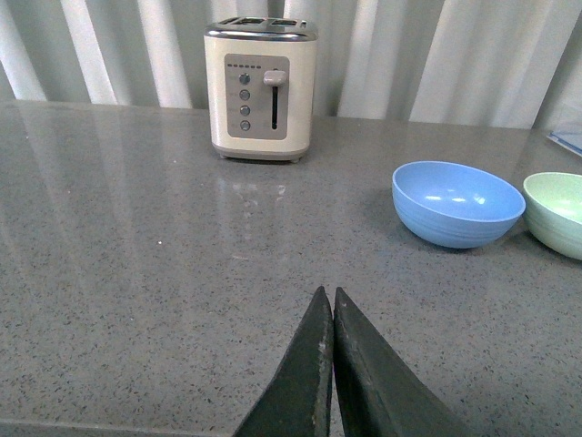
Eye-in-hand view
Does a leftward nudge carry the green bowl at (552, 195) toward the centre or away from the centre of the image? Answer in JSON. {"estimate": "toward the centre"}
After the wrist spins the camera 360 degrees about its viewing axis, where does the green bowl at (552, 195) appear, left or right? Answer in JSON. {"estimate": "right"}
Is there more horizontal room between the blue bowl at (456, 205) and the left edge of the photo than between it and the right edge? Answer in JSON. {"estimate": "yes"}
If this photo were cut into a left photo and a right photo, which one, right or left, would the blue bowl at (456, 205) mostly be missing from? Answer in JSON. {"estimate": "left"}
